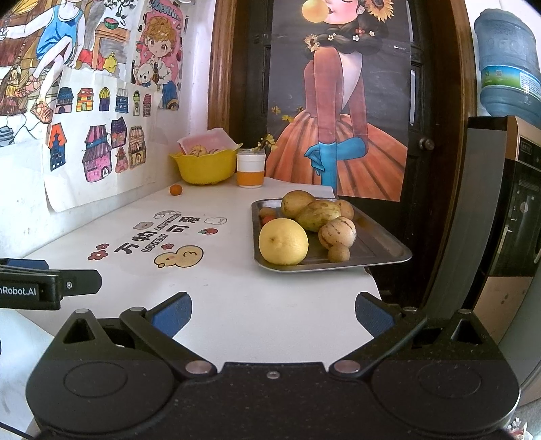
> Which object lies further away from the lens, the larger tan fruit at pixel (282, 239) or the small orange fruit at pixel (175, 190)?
the small orange fruit
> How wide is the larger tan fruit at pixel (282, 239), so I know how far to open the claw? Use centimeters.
5.4 centimeters
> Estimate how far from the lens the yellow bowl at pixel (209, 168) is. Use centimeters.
65.7 centimeters
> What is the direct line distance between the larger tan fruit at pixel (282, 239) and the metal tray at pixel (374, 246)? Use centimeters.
16.0 centimeters
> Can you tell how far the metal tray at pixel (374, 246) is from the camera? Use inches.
13.6 inches
